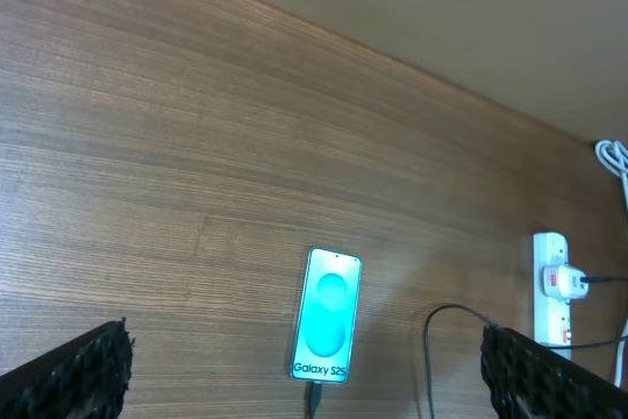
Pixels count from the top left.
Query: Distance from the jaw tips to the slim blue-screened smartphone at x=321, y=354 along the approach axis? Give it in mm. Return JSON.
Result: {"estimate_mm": 238}
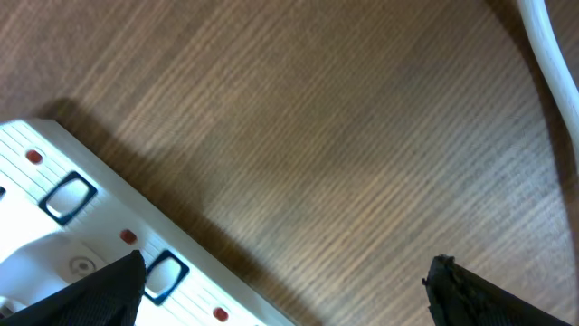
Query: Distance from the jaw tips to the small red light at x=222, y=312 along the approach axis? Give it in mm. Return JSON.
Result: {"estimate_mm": 20}
